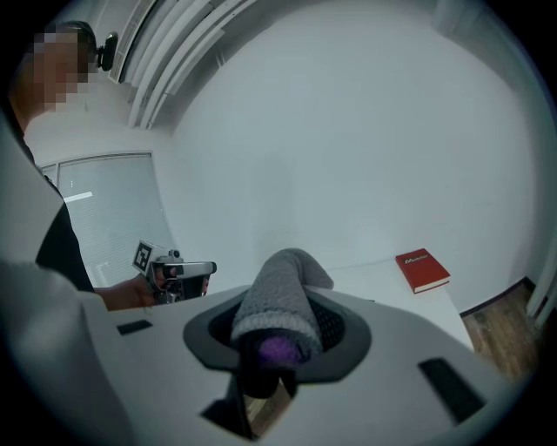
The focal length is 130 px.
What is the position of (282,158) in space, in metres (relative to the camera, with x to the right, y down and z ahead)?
(0.019, -0.359, 0.726)

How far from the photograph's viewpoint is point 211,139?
95.3 centimetres

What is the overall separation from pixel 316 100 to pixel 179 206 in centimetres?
144.8

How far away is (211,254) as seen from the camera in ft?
3.647

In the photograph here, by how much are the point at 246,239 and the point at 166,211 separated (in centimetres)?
106.4

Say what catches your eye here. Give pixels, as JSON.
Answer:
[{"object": "cloth", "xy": [281, 300]}]

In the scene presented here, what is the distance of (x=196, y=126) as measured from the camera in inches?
39.88

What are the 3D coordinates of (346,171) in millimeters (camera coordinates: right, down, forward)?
(337, -245, 590)

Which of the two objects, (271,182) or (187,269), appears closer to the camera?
(187,269)

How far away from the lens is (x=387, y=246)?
1.874ft

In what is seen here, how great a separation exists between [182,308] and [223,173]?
3.529 feet

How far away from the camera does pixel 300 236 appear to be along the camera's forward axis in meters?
0.798

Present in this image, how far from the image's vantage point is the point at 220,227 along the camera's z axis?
110.6 cm

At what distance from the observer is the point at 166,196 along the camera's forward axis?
3.916ft

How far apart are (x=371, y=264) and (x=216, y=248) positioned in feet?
3.878

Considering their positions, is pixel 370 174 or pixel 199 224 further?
pixel 199 224

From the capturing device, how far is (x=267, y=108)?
67.7 cm

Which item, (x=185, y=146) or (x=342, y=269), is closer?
(x=342, y=269)
